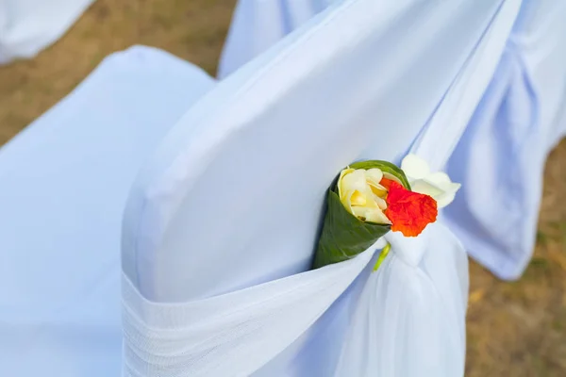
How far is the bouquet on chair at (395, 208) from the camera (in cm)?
51.4
